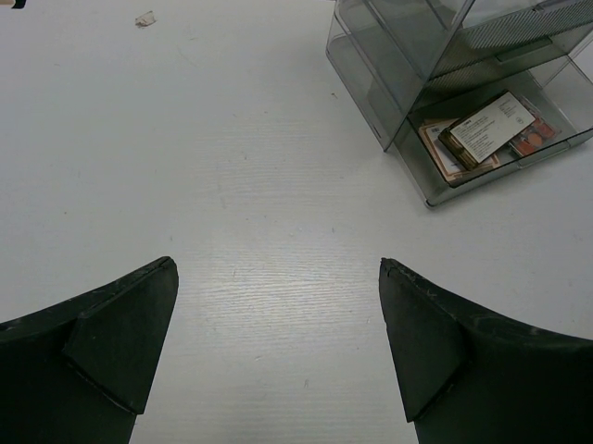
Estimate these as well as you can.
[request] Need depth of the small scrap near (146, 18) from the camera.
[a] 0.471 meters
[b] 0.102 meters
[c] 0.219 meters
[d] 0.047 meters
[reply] a
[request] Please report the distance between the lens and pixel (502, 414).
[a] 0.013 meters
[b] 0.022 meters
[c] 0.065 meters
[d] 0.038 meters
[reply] c
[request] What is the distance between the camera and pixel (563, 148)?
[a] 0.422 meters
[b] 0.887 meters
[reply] a
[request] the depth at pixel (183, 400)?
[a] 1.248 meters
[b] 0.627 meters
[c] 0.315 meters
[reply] c
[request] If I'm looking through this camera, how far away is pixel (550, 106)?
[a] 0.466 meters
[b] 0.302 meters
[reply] a
